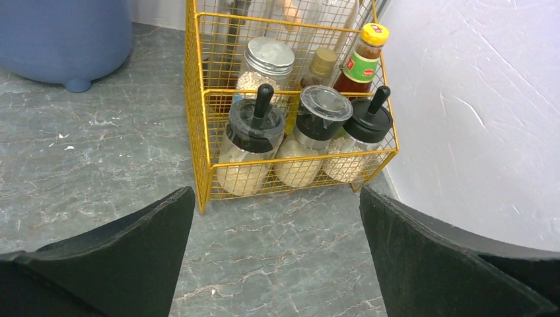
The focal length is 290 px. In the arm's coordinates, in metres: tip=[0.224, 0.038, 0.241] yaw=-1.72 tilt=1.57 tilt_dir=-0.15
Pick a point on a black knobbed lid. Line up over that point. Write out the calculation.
Black knobbed lid: pixel (368, 125)
Where the gripper would land: (226, 299)
Gap right in the picture ≈ 0.139 m
Gap up in the picture ≈ 0.175 m
Picture right, in the arm's axes = (cos(yaw), sin(yaw)) = (cos(-1.72), sin(-1.72)) = (-0.149, -0.989)
Picture up, in the arm's axes = (-sin(yaw), cos(yaw)) = (0.989, -0.149)
Move = gap right · picture right + gap up · picture up = 0.139 · (-0.149, -0.989) + 0.175 · (0.989, -0.149) = (0.152, -0.164) m
New position = tip + move = (0.224, 0.038) + (0.152, -0.164) = (0.376, -0.126) m
Distance to move = √(0.152² + (-0.164)²) = 0.224 m
Lined up to begin with (within 0.02 m)? 0.224 ≥ 0.02, so no
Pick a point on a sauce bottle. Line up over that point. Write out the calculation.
Sauce bottle: pixel (354, 79)
Where the gripper would land: (226, 299)
Gap right in the picture ≈ 0.124 m
Gap up in the picture ≈ 0.241 m
Picture right, in the arm's axes = (cos(yaw), sin(yaw)) = (cos(-1.72), sin(-1.72)) = (-0.149, -0.989)
Picture up, in the arm's axes = (-sin(yaw), cos(yaw)) = (0.989, -0.149)
Move = gap right · picture right + gap up · picture up = 0.124 · (-0.149, -0.989) + 0.241 · (0.989, -0.149) = (0.220, -0.159) m
New position = tip + move = (0.224, 0.038) + (0.220, -0.159) = (0.444, -0.121) m
Distance to move = √(0.220² + (-0.159)²) = 0.271 m
Lined up to begin with (within 0.02 m)? 0.271 ≥ 0.02, so no
